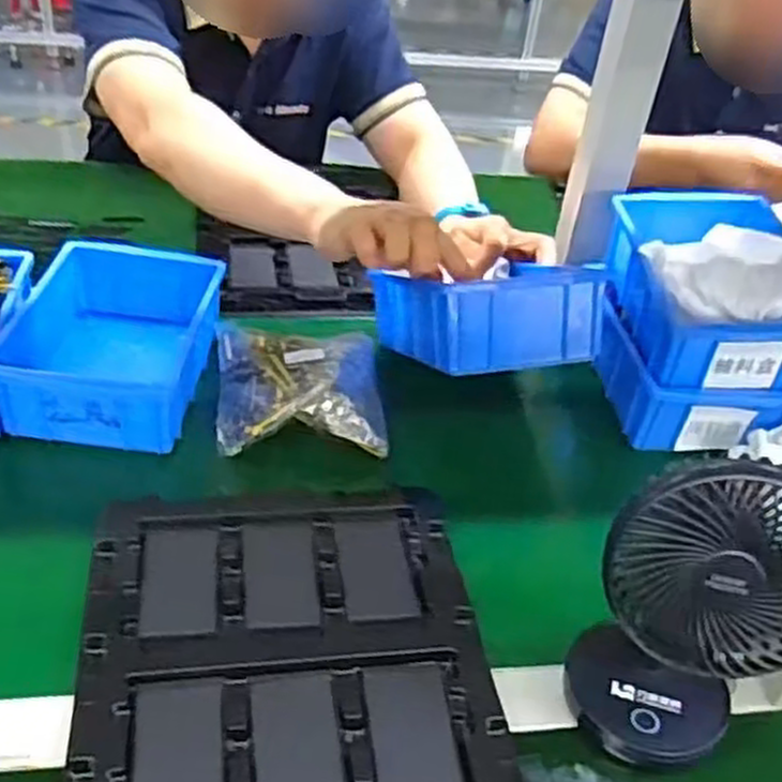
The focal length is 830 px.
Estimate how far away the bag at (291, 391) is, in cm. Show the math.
Edges: (218, 392), (380, 392)
Actual span ~ 12.7 cm
Span in the image = 380 - 218 = 162 px
Depth = focal length * actual span / span in the image = 830 * 12.7 / 162 = 65.1 cm
